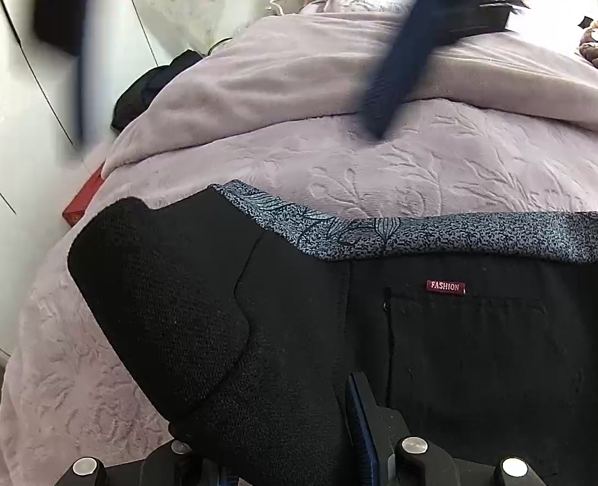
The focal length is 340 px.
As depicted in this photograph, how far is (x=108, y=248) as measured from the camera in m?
0.06

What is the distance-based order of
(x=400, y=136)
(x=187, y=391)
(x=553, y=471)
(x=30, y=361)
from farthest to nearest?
1. (x=400, y=136)
2. (x=30, y=361)
3. (x=553, y=471)
4. (x=187, y=391)

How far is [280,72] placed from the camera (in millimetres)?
389

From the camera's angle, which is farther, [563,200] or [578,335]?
[563,200]

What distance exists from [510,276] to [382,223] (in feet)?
0.30

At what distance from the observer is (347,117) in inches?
14.17

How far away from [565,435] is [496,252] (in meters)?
0.12

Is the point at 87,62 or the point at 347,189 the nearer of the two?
the point at 347,189

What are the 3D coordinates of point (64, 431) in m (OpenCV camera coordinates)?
(-0.152, 0.114, 0.148)

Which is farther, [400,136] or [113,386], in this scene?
[400,136]

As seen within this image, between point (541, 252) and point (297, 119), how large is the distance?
289 millimetres

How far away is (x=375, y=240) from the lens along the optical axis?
20.8 centimetres

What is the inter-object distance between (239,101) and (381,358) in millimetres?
339

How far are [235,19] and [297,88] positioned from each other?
151.9cm

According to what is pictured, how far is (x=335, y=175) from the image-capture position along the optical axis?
0.27 m

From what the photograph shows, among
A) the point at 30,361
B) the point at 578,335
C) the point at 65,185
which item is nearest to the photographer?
the point at 578,335

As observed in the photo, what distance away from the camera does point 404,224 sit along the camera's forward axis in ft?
0.70

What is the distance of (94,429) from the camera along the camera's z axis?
15.0cm

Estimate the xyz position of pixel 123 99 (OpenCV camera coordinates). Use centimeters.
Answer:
(-80.4, -70.1, 130.4)

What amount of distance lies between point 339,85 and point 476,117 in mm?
161

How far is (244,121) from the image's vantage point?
36.9 centimetres

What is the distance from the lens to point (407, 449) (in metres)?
0.07

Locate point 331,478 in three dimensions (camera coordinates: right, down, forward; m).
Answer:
(0.009, 0.062, 0.072)
